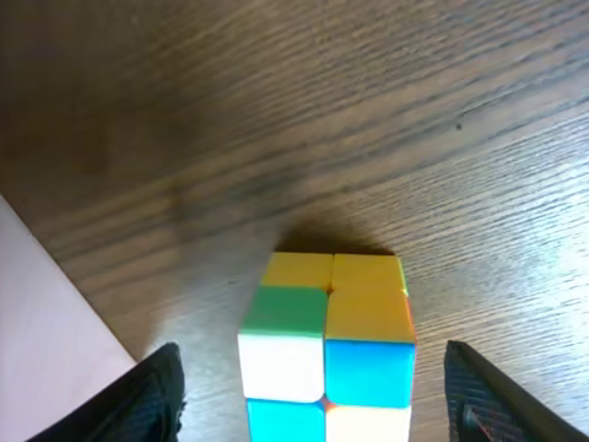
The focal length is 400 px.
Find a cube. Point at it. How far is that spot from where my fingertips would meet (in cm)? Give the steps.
Where the fingertips would meet: at (302, 365), depth ≈ 9.5 cm
Cube: at (280, 335), depth ≈ 10.6 cm
Ahead = object depth - fingertip depth = 10.6 - 9.5 = 1.1 cm
Right of the fingertips ≈ -0.6 cm
Down from the fingertips ≈ -0.4 cm
Distance = √(ahead² + right² + down²) = √(1.1² + (-0.6)² + (-0.4)²) = 1.3 cm
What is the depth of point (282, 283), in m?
0.132
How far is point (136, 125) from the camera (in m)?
0.145
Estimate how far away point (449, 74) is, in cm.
12.7
